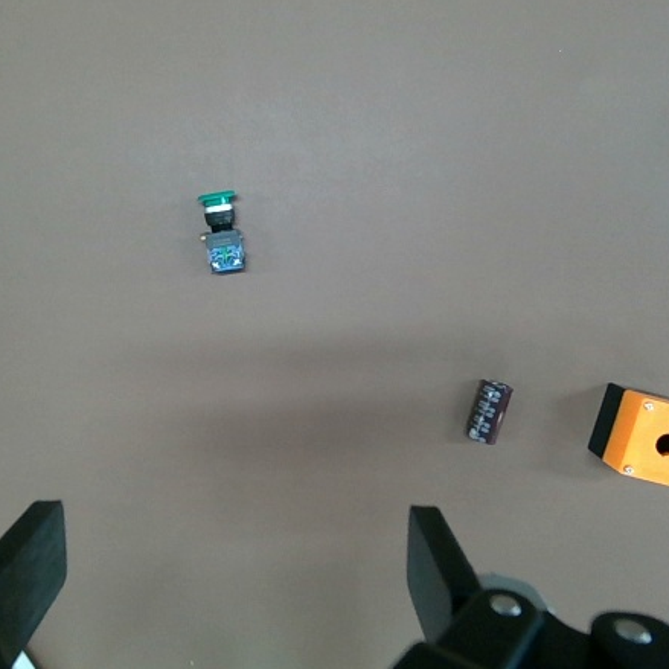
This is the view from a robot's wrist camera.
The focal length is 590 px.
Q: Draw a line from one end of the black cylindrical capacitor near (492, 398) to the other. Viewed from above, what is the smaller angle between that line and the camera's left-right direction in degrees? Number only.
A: 73
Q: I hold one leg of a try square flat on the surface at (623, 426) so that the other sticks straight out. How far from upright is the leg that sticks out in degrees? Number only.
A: 90
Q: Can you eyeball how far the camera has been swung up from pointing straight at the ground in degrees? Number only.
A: 10
